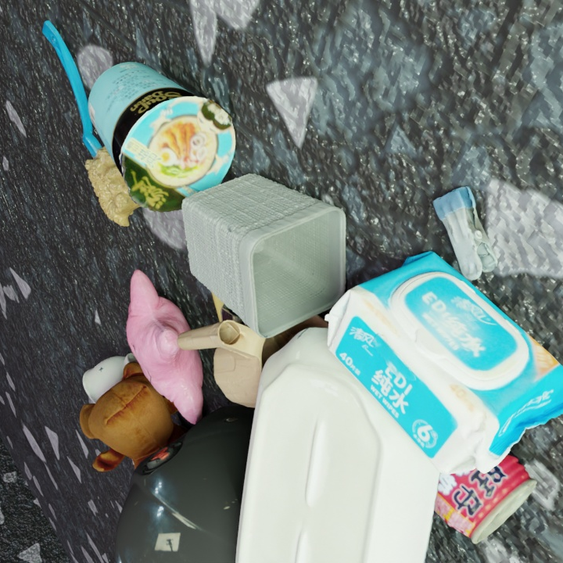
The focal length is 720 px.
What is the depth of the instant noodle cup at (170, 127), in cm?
65.0
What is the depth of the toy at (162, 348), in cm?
86.7
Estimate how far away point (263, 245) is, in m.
0.542
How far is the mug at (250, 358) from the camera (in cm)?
63.8
